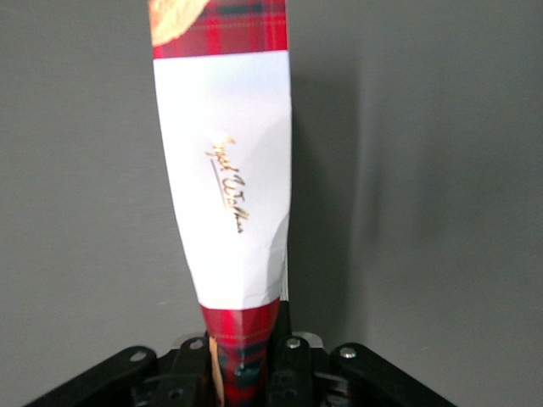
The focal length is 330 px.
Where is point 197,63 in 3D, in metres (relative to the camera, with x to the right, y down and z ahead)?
(-0.018, -0.033, 0.075)

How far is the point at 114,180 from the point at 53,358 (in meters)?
0.135

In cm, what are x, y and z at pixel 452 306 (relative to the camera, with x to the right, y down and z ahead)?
(10.9, 6.0, 20.0)

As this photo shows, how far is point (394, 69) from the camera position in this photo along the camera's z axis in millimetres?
181

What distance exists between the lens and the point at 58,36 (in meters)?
0.193

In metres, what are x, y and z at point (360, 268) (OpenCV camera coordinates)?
(0.052, 0.036, 0.197)

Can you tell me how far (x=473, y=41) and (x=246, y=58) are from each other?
0.534 feet

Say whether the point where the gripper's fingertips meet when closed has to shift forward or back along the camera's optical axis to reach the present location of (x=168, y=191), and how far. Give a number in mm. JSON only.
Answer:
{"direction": "forward", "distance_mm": 39}

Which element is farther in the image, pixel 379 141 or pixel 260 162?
pixel 379 141

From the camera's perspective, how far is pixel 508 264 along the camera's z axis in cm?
19.4

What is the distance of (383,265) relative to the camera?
0.647 feet

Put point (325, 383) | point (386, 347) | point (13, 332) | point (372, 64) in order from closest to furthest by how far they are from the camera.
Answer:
point (325, 383), point (372, 64), point (386, 347), point (13, 332)

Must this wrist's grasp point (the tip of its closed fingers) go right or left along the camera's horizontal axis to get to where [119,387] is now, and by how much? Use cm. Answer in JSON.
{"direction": "left", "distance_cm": 3.4}

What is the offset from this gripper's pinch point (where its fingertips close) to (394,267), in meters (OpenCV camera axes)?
(0.084, -0.017, 0.034)

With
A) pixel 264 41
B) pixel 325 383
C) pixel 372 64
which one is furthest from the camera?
pixel 372 64

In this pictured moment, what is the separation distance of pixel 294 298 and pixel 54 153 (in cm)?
17.4

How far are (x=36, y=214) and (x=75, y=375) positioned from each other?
4.48 inches

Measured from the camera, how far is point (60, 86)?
7.77 inches

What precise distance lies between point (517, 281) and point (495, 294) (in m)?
0.014

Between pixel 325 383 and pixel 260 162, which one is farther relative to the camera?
pixel 325 383

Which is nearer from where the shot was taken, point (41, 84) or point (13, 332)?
point (41, 84)

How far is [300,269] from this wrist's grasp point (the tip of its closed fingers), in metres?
0.047

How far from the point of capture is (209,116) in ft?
0.257

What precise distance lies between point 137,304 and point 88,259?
0.141 feet

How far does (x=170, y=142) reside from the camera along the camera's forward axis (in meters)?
0.081

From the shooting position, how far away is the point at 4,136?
20.5 cm

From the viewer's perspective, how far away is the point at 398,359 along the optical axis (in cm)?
20.7
